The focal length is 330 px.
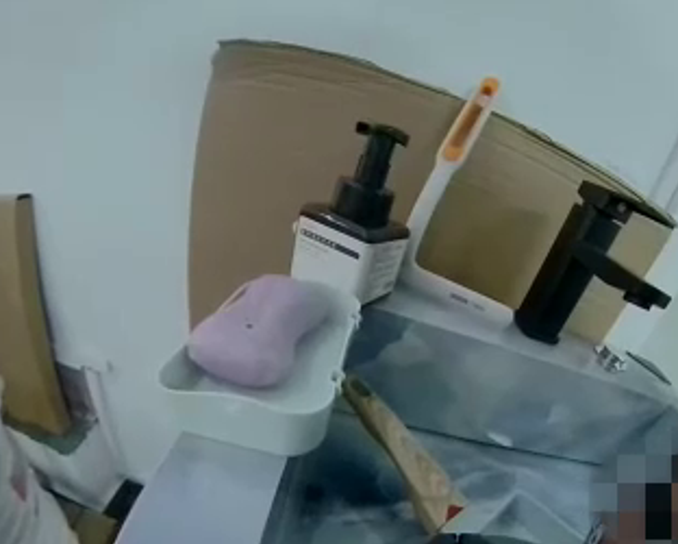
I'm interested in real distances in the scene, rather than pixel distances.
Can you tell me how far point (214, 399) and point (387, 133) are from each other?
203mm

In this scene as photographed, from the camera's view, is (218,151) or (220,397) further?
(218,151)

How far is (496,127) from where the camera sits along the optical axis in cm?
34.6

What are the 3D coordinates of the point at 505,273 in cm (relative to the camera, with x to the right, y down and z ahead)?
(20.5, -0.7, 38.5)

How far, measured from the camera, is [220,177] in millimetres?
438

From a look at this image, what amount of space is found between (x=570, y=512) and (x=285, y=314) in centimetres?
35.4

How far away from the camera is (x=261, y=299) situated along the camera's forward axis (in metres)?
0.188

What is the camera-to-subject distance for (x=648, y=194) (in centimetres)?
33.4

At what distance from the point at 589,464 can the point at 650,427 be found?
9.9 cm

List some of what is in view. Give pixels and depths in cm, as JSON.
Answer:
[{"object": "pink soap", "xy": [257, 325], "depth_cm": 16.3}, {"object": "white soap dish", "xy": [253, 408], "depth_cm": 12.3}]

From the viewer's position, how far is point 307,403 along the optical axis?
0.144 m

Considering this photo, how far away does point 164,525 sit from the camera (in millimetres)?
94

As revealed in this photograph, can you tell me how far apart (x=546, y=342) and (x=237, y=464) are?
320 millimetres

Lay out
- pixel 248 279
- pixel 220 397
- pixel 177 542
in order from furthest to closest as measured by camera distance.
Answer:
1. pixel 248 279
2. pixel 220 397
3. pixel 177 542

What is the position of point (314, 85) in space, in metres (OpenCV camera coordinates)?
(-0.036, -0.210, 0.384)

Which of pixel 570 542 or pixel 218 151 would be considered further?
pixel 218 151

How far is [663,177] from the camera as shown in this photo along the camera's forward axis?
0.319 meters

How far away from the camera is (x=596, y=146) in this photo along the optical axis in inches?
13.38
